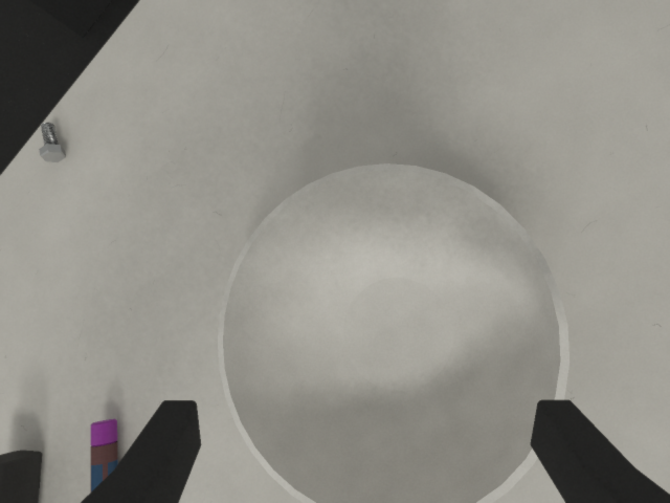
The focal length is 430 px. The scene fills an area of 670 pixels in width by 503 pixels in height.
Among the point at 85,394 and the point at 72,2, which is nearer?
the point at 85,394

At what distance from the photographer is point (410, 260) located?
0.775 feet

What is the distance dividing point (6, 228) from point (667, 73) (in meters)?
0.472

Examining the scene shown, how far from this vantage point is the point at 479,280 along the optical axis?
0.703 ft

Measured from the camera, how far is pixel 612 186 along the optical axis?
0.214 metres

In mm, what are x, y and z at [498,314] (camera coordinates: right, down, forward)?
(79, 30, 207)

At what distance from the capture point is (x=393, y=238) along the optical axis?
234mm

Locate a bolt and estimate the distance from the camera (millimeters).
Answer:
(51, 144), 343 millimeters

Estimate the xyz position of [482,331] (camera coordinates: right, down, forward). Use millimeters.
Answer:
(73, 40, 216)

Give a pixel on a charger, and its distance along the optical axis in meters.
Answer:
(20, 477), 0.292 meters

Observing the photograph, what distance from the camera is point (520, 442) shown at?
0.170 meters

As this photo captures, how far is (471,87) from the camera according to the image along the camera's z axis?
0.809ft

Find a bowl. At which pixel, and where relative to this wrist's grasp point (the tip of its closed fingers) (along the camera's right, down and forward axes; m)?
[392, 341], offset (0.022, 0.002, 0.118)

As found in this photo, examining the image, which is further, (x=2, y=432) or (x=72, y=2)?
(x=72, y=2)

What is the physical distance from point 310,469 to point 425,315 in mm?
95

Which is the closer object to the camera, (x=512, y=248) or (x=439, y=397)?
(x=512, y=248)

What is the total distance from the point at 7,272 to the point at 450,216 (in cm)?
35.8

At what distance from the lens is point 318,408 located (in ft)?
0.749

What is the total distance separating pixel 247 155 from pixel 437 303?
0.159 meters

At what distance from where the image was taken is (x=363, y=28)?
27.7cm
